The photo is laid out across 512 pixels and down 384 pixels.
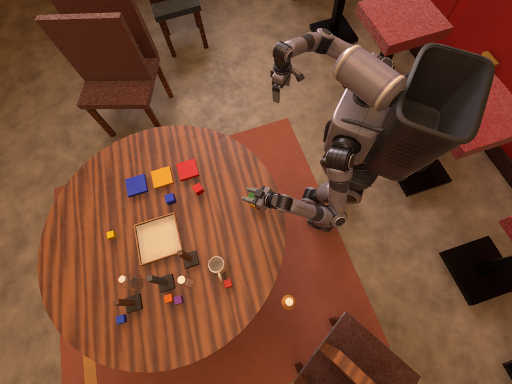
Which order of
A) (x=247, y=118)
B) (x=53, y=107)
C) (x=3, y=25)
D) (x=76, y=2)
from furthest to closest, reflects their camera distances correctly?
(x=3, y=25), (x=53, y=107), (x=247, y=118), (x=76, y=2)

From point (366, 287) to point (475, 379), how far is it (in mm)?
789

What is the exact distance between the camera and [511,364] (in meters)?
1.708

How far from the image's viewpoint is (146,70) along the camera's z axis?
216.8cm

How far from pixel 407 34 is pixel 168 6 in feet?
6.598

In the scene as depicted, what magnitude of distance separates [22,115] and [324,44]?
2.992 metres

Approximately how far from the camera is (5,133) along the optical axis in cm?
272.7

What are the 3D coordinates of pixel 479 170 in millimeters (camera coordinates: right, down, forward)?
(1772, -170, 2298)

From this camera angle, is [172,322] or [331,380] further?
[331,380]

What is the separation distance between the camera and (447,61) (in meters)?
1.051

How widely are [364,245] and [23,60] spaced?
3.860 m

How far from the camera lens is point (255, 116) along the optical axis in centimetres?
263.0

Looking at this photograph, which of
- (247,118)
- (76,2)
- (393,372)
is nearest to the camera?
(393,372)

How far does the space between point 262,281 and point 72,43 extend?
2.016 metres

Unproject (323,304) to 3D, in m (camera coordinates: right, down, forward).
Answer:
(0.461, 0.769, 1.981)

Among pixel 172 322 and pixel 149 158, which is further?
pixel 149 158

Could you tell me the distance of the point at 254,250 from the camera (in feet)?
4.522

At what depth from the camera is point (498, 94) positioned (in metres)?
1.601

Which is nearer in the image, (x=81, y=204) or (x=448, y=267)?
(x=81, y=204)

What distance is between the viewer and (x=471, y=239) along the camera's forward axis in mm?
2096

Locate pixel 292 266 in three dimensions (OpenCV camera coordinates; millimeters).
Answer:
(263, 537, 2091)

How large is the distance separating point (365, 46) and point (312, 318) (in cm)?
257.5

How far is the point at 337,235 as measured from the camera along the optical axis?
215.8 centimetres
